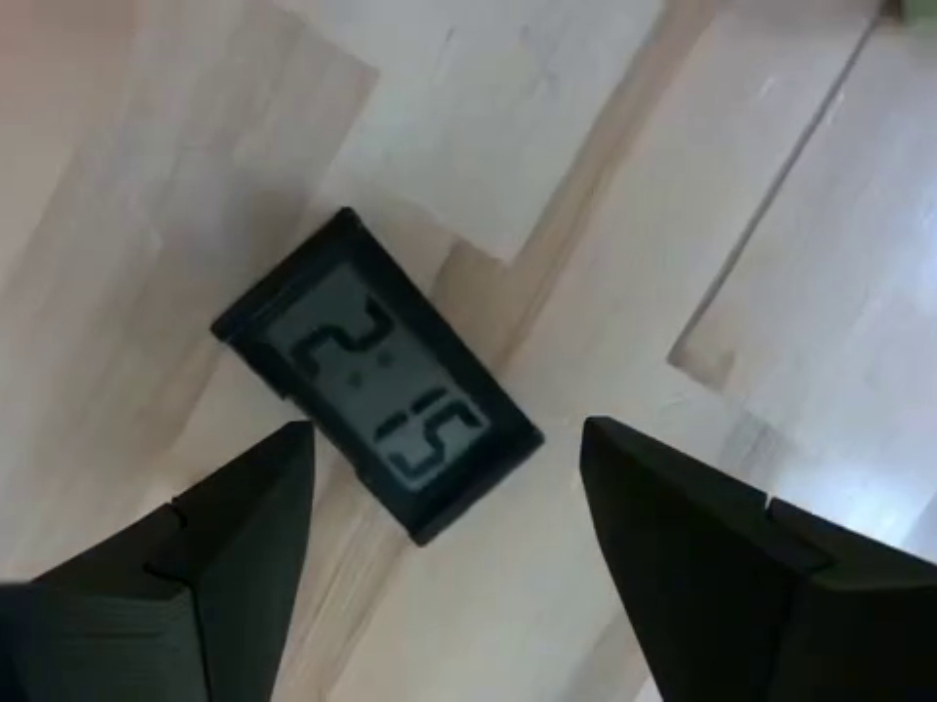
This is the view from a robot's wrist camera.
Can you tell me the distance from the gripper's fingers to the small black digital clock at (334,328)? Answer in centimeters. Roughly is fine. 3 centimeters
